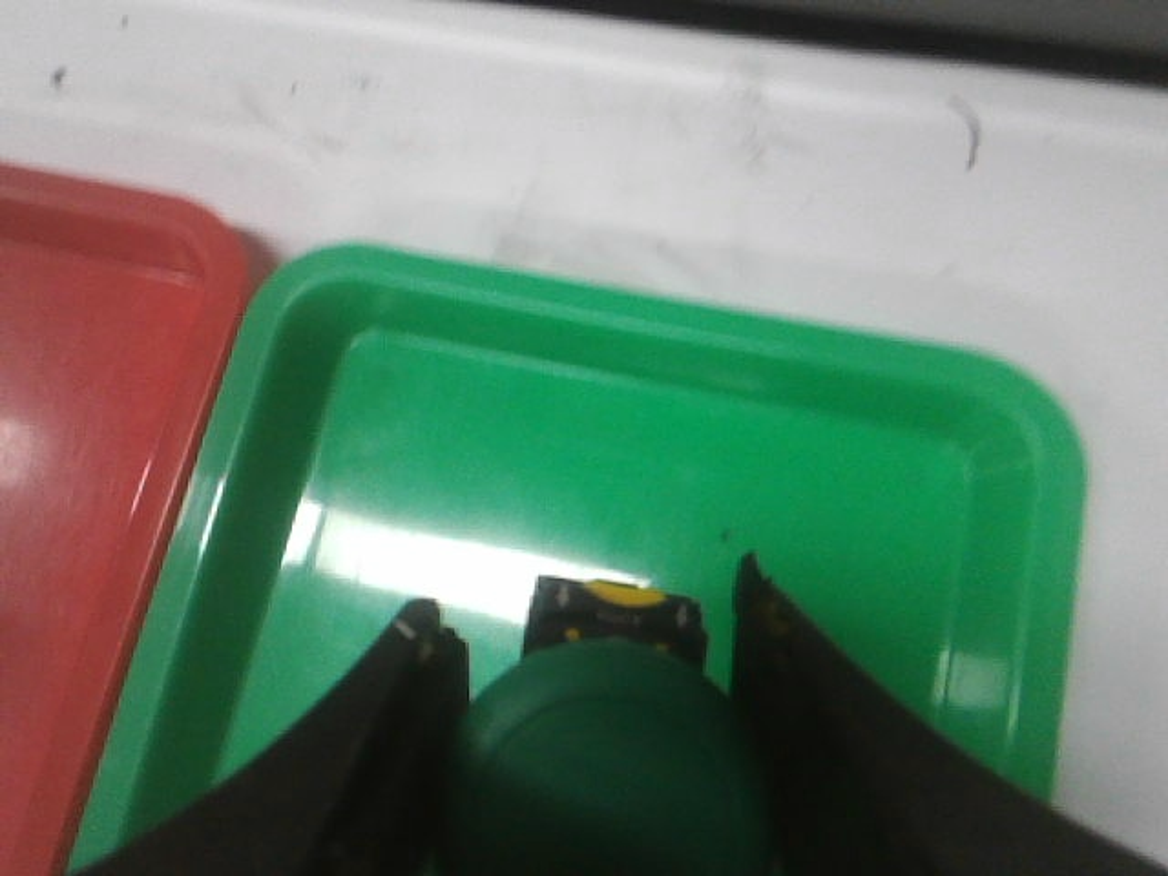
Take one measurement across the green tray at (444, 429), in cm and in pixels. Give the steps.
Real size ≈ 26.9 cm
Edges: (167, 558), (1081, 492)
Size in the image = √((1081 - 167)² + (558 - 492)²) = 916 px
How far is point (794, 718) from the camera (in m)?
0.09
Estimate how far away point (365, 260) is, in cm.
29.2
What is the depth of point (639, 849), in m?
0.09
